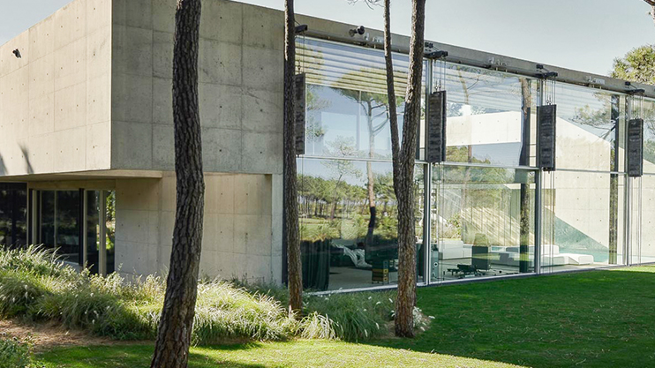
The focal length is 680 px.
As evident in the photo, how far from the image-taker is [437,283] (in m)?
15.0

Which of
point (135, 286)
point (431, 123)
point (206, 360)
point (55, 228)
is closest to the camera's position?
point (206, 360)

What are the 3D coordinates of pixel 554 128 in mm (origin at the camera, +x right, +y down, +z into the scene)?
(5730, -1409, 17358)

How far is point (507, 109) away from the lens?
55.0 ft

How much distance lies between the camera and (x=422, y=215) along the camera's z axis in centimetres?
1480

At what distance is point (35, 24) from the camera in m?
13.2

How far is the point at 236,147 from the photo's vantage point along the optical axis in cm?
1156

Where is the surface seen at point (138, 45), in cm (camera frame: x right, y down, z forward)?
(-292, -214, 1030)

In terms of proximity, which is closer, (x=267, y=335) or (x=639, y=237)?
(x=267, y=335)

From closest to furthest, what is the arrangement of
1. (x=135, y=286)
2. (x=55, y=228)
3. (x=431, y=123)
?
(x=135, y=286), (x=431, y=123), (x=55, y=228)

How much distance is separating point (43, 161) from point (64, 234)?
5638 mm

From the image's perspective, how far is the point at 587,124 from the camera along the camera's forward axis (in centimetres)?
1926

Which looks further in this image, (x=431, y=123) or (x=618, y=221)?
(x=618, y=221)

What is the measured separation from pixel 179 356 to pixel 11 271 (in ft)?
21.5

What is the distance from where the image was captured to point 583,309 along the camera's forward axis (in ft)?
39.2

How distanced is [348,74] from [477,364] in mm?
6891

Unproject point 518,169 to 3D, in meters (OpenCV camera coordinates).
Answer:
(4.76, -0.36, 17.14)

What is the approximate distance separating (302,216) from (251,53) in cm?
312

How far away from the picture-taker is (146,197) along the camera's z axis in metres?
14.8

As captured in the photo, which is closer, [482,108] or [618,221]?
[482,108]

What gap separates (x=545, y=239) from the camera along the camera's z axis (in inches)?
703

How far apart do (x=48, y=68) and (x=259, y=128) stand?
4153 millimetres

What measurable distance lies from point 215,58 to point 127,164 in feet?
8.09
